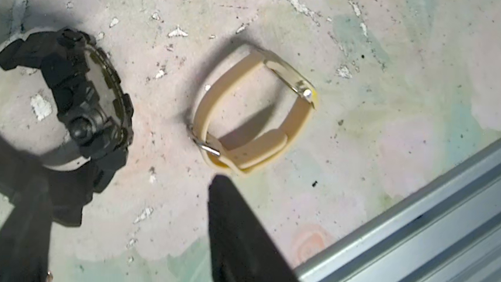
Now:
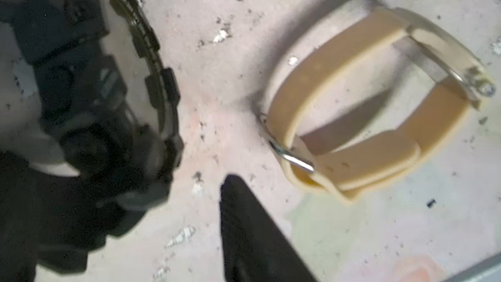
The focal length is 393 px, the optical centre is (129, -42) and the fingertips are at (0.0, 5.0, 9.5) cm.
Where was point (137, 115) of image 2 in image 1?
[106, 113]
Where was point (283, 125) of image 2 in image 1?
[200, 128]
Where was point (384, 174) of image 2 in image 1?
[266, 156]
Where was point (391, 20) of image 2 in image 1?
[257, 57]
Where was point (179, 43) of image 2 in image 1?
[133, 79]
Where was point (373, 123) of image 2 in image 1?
[266, 126]
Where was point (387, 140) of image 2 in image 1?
[272, 136]
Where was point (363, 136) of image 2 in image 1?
[259, 135]
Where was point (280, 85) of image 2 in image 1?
[199, 103]
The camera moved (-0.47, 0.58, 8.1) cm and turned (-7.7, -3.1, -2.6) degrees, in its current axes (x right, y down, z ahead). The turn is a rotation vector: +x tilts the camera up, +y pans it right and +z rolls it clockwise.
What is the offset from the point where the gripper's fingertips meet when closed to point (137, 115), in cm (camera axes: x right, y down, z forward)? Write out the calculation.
Same point in image 1: (106, 113)
Lens distortion: small, but non-square pixels can throw off triangulation
Estimated depth ≈ 8.1 cm
Right of the camera ≈ 0.2 cm
Down from the camera ≈ 3.0 cm
Offset = (right, down, depth) - fingertips = (0.2, 3.0, 8.1) - (0.0, 5.0, 9.5) = (0.2, -2.0, -1.4) cm
Would the fingertips close on that exact spot? no
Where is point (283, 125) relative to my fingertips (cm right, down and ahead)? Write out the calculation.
Same point in image 1: (200, 128)
Lens distortion: small
With the camera's turn undone = (200, 128) rotated by (7.7, 3.1, 2.6) degrees = (212, 73)
Disparity in x = 212 - 283 = -71 px
Pixels from centre = 212 - 129 = 83 px
Depth = (focal length · move right - pixels from centre · move ahead) / disparity = (393 · (-0.47) - 83 · 8.1) / (-71) = (-184.71 - 672.3) / (-71) = -857.01 / (-71) = 12.1 cm
Right of the camera ≈ 4.7 cm
Down from the camera ≈ 4.8 cm
Offset = (right, down, depth) - fingertips = (4.7, 4.8, 12.1) - (0.0, 5.0, 9.5) = (4.7, -0.2, 2.6) cm
Would the fingertips close on that exact spot? no
